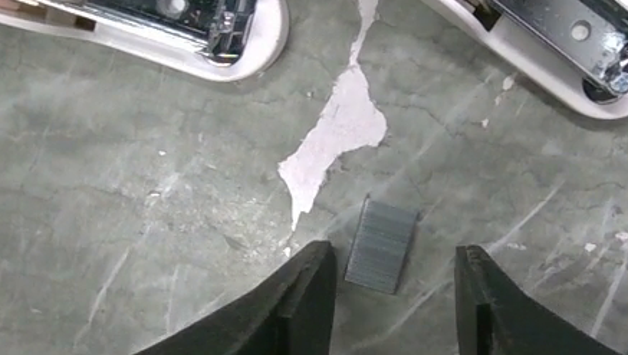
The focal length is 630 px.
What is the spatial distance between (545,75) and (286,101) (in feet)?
0.194

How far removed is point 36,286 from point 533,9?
0.451 ft

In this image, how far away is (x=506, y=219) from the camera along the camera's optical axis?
0.145 m

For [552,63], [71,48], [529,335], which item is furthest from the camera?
[71,48]

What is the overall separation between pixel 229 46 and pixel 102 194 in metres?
0.051

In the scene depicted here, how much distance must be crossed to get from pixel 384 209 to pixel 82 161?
73 mm

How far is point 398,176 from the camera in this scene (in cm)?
14.8

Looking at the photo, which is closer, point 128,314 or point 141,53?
point 141,53

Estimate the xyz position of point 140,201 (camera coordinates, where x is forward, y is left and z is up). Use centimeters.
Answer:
(16.0, 4.1, -0.6)

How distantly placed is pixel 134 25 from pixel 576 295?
4.66 inches

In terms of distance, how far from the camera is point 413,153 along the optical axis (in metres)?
0.146

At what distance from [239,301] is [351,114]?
0.184ft

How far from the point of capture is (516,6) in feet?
0.392

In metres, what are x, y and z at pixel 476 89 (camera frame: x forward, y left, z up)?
(0.140, -0.038, 0.020)

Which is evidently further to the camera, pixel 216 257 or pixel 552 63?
pixel 216 257

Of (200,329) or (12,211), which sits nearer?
(200,329)

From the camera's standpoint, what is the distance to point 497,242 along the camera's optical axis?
5.77 inches

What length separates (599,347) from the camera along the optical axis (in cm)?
7.9

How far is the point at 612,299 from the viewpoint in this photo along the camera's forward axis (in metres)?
0.144

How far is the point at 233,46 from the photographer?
0.138 metres

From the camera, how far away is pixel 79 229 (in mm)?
164

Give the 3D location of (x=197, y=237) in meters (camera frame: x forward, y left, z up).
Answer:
(0.159, 0.028, -0.015)

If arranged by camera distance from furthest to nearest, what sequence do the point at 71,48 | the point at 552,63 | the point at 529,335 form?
1. the point at 71,48
2. the point at 552,63
3. the point at 529,335
